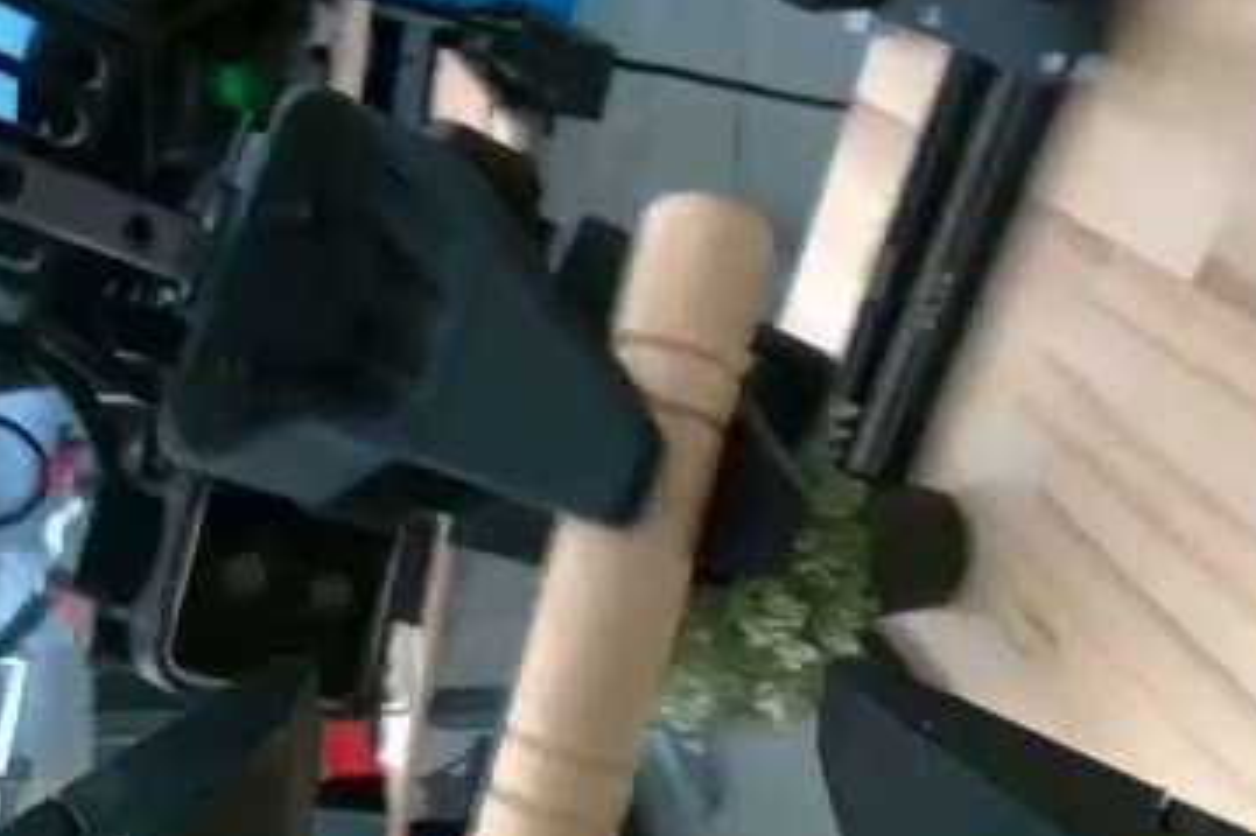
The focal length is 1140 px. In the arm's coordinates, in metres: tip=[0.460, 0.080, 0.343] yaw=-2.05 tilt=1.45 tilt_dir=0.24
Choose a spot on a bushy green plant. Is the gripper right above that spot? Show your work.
Bushy green plant: at (771, 627)
Where the gripper would land: right of the picture
Error right in the picture ≈ -0.338 m
Error up in the picture ≈ 0.162 m
Picture right, in the arm's axes = (cos(yaw), sin(yaw)) = (cos(-2.05), sin(-2.05)) = (-0.461, -0.887)
Picture up, in the arm's axes = (-sin(yaw), cos(yaw)) = (0.887, -0.461)
Move = error right × picture right + error up × picture up = -0.338 × (-0.461, -0.887) + 0.162 × (0.887, -0.461) = (0.300, 0.225) m
New position = tip + move = (0.460, 0.080) + (0.300, 0.225) = (0.760, 0.305) m
Length of the move = √(0.300² + 0.225²) = 0.375 m
Lined up (within 0.02 m)? 0.375 ≥ 0.02, so no
